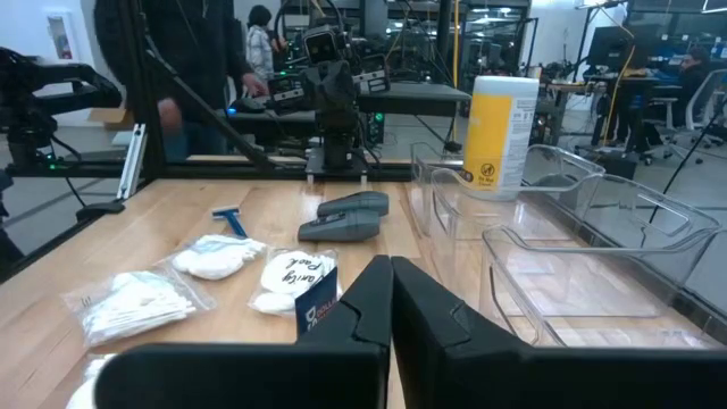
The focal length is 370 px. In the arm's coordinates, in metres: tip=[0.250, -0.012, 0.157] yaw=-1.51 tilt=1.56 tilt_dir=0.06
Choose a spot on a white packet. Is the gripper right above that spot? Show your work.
White packet: pixel (122, 306)
Where the gripper would land: below the picture
Offset right in the picture ≈ -0.217 m
Offset up in the picture ≈ 0.174 m
Picture right, in the arm's axes = (cos(yaw), sin(yaw)) = (cos(-1.51), sin(-1.51)) = (0.061, -0.998)
Picture up, in the arm's axes = (-sin(yaw), cos(yaw)) = (0.998, 0.061)
Move = offset right × picture right + offset up × picture up = -0.217 × (0.061, -0.998) + 0.174 × (0.998, 0.061) = (0.160, 0.227) m
Goal = tip + move = (0.250, -0.012) + (0.160, 0.227) = (0.410, 0.215) m
Distance to move = √(0.160² + 0.227²) = 0.278 m
Lined up (within 0.02 m)? 0.278 ≥ 0.02, so no
